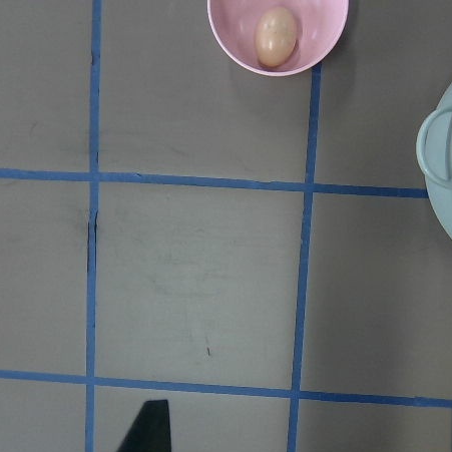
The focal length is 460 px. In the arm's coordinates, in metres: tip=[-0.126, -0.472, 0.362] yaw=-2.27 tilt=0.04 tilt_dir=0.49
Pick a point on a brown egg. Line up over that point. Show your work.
Brown egg: pixel (276, 30)
Spot straight below the gripper: (295, 264)
Gap right in the picture: about -0.017 m
Gap up in the picture: about 0.242 m
Picture right, in the arm's axes = (cos(yaw), sin(yaw)) = (cos(-2.27), sin(-2.27)) = (-0.644, -0.765)
Picture up, in the arm's axes = (-sin(yaw), cos(yaw)) = (0.765, -0.644)
Move = gap right * picture right + gap up * picture up = -0.017 * (-0.644, -0.765) + 0.242 * (0.765, -0.644) = (0.196, -0.143) m
Target = tip + move = (-0.126, -0.472) + (0.196, -0.143) = (0.070, -0.615) m
Distance to move = sqrt(0.196^2 + (-0.143)^2) = 0.243 m
Lined up before moving (within 0.02 m)? 0.243 >= 0.02, so no
